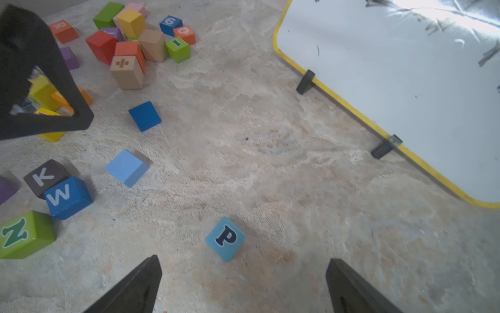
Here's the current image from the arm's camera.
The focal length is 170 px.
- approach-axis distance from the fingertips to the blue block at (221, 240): 5.8 centimeters
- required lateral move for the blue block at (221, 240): left
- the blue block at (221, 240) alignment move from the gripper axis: left by 2.1 centimeters, down by 4.6 centimeters
